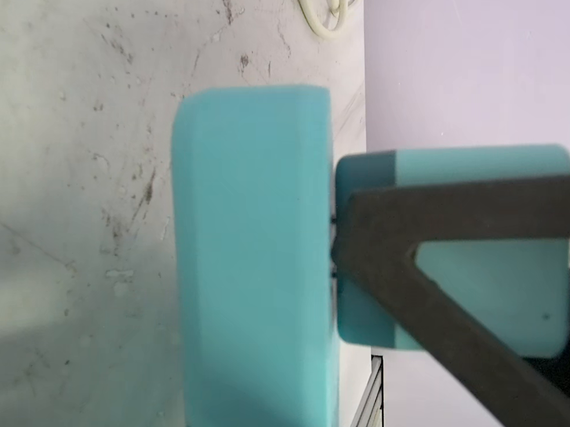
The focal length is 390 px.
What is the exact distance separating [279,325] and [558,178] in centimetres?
5.3

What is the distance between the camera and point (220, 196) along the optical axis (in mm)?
70

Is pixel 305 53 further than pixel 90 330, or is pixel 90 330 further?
pixel 305 53

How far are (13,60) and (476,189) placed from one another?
0.346ft

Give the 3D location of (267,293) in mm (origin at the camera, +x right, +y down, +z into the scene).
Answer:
(-3, 14, 71)

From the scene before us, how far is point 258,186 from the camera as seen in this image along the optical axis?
0.230 ft

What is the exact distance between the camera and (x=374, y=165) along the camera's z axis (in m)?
0.084

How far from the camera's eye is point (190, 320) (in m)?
0.072

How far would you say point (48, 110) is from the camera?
3.95 inches

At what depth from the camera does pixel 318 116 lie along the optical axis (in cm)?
7.1

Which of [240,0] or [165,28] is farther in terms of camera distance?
[240,0]

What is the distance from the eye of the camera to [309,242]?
0.233 feet

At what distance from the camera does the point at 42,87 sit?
0.325 ft

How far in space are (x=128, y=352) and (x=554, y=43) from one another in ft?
1.926

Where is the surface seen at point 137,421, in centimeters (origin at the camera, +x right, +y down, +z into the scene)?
(-4.9, 6.5, 12.3)

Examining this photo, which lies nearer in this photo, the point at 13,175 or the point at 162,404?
the point at 13,175

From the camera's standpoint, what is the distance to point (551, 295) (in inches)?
2.96

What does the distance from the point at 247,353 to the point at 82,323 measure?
6.0 centimetres

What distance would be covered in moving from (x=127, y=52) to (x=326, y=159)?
9.0cm

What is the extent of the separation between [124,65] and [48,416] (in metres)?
0.098

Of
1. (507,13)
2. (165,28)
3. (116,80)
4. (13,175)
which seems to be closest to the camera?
(13,175)

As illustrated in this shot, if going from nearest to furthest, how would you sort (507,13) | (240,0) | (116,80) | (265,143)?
(265,143) → (116,80) → (240,0) → (507,13)

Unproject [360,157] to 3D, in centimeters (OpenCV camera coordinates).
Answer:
(1.6, -1.1, 8.5)
